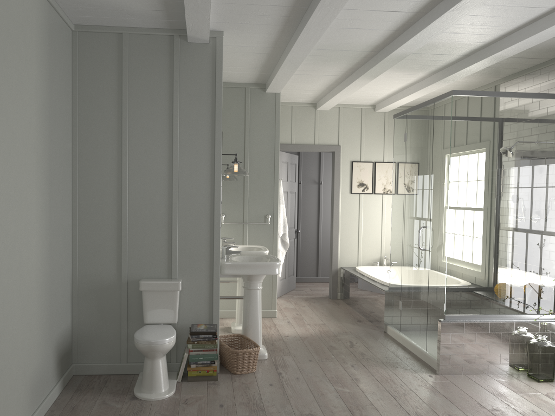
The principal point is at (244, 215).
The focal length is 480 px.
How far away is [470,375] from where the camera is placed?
4.00m

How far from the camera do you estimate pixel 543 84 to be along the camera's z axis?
4.57 m

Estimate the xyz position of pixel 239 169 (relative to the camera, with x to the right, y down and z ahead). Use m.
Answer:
(-0.03, -0.38, 3.94)

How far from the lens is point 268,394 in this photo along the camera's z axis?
140 inches

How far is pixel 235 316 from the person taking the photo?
572 centimetres

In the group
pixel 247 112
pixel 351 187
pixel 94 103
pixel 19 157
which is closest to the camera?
pixel 19 157

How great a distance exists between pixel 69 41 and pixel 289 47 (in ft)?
5.81

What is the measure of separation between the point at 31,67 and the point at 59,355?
202cm

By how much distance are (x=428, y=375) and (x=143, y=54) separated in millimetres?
3499

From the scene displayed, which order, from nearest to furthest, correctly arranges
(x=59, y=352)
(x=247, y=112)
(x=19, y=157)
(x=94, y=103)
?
(x=19, y=157) → (x=59, y=352) → (x=94, y=103) → (x=247, y=112)

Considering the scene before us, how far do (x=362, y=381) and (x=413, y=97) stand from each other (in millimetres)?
3568

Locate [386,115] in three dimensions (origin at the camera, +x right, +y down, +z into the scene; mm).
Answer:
(2034, -1423, 6820)

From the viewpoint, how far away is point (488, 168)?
3981 millimetres

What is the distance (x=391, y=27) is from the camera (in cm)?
369

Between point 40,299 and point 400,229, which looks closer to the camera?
point 40,299

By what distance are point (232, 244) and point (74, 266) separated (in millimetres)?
1813

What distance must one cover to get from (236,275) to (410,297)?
1.75 metres

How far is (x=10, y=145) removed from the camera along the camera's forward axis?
8.46 feet

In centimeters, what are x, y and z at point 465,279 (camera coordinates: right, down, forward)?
(186, 54, 401)

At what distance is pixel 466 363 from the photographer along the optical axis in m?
4.00

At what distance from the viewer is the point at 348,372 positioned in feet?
13.2

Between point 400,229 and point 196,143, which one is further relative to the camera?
point 400,229
